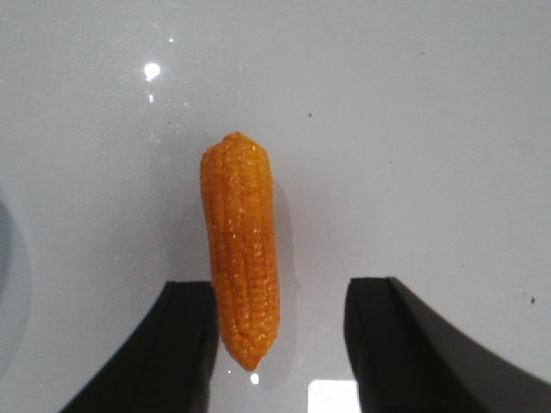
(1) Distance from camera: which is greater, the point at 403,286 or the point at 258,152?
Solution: The point at 258,152 is farther.
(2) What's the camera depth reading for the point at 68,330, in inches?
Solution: Roughly 10.6in from the viewpoint.
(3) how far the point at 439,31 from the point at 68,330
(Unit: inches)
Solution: Best guess: 12.9in.
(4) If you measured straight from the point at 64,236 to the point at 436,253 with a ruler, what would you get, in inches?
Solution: That's roughly 9.6in.
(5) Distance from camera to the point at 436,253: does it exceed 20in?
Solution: No.
